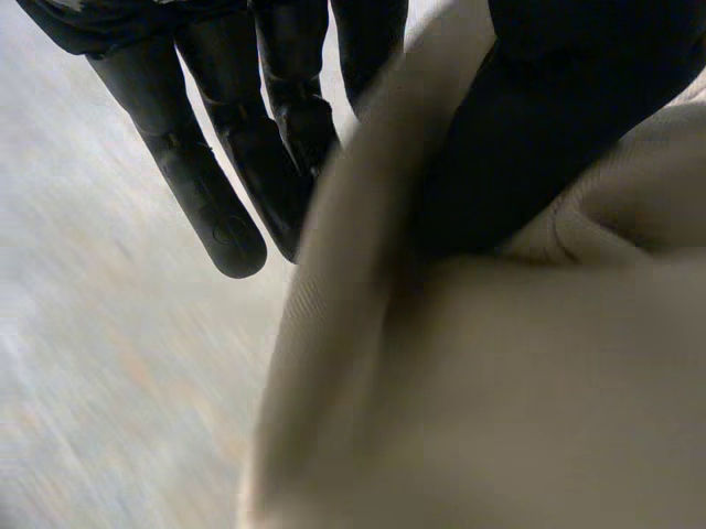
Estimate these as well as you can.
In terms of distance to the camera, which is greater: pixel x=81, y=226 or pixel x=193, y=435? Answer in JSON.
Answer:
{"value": "pixel x=81, y=226"}
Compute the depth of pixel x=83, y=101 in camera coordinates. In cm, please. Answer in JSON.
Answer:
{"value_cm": 68.1}
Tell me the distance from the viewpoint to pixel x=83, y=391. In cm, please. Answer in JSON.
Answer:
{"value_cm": 55.3}
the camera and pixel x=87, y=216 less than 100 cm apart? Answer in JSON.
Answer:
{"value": true}
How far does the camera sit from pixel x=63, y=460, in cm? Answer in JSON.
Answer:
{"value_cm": 53.0}
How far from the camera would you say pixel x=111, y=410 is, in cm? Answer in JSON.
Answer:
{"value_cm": 54.6}
